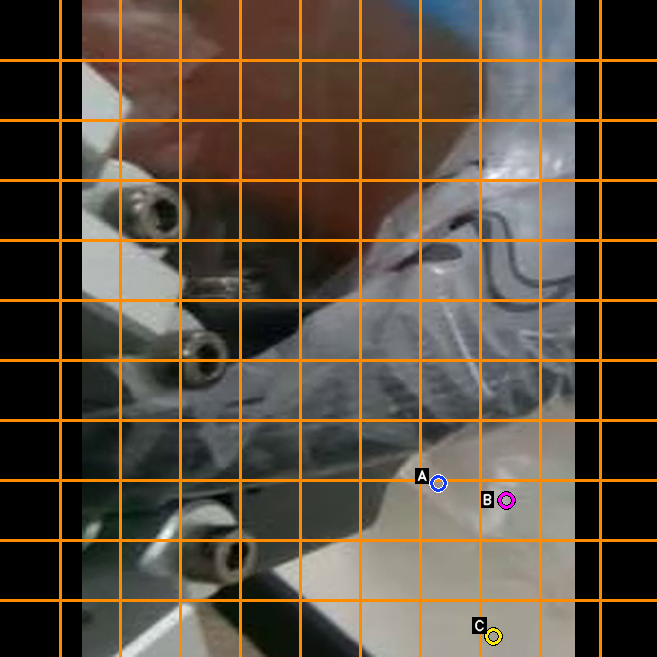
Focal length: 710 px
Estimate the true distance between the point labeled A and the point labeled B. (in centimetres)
3.0
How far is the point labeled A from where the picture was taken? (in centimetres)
38.9
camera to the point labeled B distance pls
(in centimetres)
37.6
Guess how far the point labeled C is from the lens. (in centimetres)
43.3
